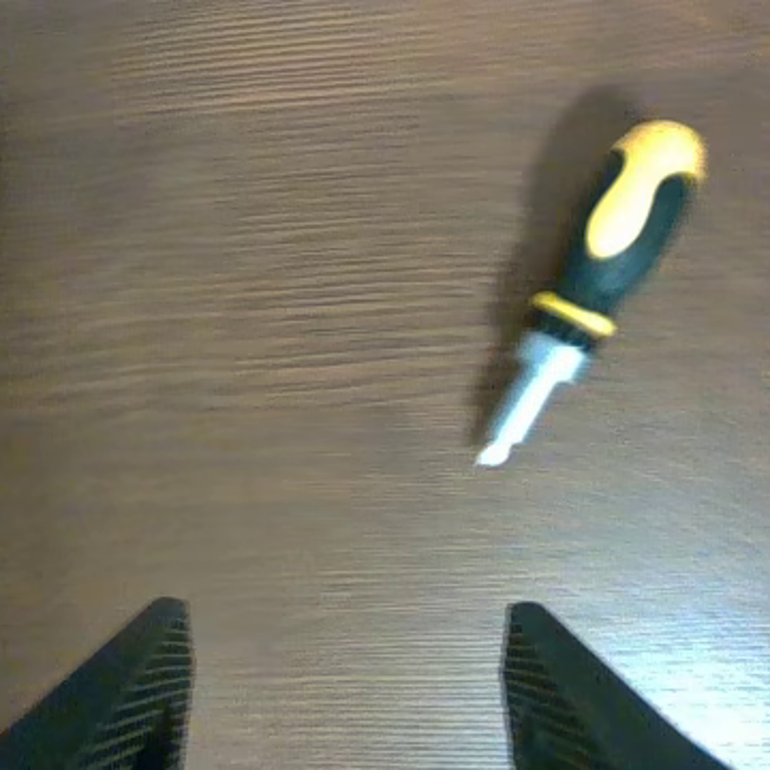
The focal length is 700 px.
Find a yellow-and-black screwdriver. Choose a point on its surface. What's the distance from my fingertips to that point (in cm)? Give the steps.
Where the fingertips would meet: at (343, 637), depth ≈ 9.5 cm
Yellow-and-black screwdriver: at (597, 279), depth ≈ 21.7 cm
Ahead = object depth − fingertip depth = 21.7 − 9.5 = 12.2 cm
Right of the fingertips ≈ 8.0 cm
Down from the fingertips ≈ -6.7 cm
Total distance = √(ahead² + right² + down²) = √(12.2² + 8.0² + (-6.7)²) = 16.1 cm
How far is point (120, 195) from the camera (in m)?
0.247
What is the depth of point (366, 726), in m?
0.249
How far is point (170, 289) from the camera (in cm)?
24.8
